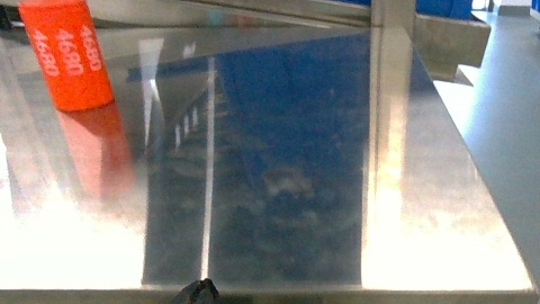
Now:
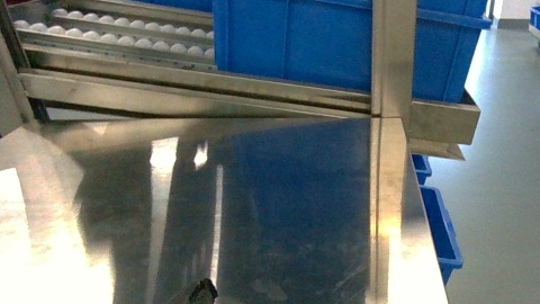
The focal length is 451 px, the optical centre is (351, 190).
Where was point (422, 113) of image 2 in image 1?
[427, 29]
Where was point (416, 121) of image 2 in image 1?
[421, 38]
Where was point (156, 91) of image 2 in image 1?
out of view
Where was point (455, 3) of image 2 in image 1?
out of view
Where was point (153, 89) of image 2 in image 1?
out of view
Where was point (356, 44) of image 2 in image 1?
out of view
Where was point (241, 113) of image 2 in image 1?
[227, 25]
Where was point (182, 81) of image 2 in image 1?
out of view
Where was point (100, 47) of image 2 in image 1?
out of view
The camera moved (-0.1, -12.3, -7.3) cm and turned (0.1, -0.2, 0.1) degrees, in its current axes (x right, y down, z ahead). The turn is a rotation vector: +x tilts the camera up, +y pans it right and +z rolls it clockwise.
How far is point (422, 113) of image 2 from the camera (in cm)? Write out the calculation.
Same point in image 1: (427, 29)
Lens distortion: small
Without the rotation = (427, 29) rotated by (-0.1, 0.2, -0.1) degrees = (428, 30)
Parallax in y = 30 - 113 = -83 px
Pixels from centre = 30 - 190 = -160 px
Depth = (focal length · move down - pixels from centre · move ahead) / parallax = (451 · (-12.3) - (-160) · (-7.3)) / (-83) = (-5547.3 - 1168) / (-83) = -6715.3 / (-83) = 80.9 cm
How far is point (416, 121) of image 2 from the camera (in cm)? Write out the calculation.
Same point in image 1: (421, 38)
Lens distortion: small
Without the rotation = (421, 38) rotated by (-0.1, 0.2, -0.1) degrees = (422, 39)
Parallax in y = 39 - 121 = -82 px
Pixels from centre = 39 - 190 = -151 px
Depth = (focal length · move down - pixels from centre · move ahead) / parallax = (451 · (-12.3) - (-151) · (-7.3)) / (-82) = (-5547.3 - 1102.3) / (-82) = -6649.6 / (-82) = 81.1 cm
